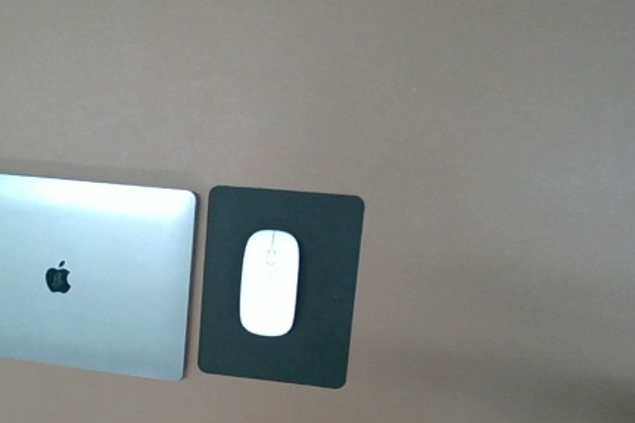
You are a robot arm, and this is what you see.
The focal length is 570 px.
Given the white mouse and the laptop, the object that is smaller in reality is the white mouse.
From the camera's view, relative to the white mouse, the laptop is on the left.
